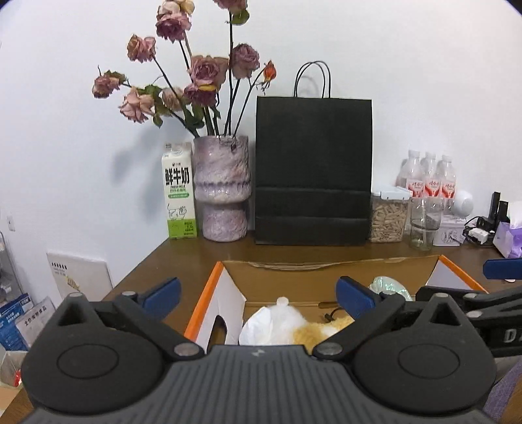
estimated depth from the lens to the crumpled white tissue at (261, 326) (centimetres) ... 20.6
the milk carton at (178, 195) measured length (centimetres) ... 23.3
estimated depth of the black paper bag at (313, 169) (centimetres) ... 50.0
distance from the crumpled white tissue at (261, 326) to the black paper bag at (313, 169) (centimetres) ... 37.4
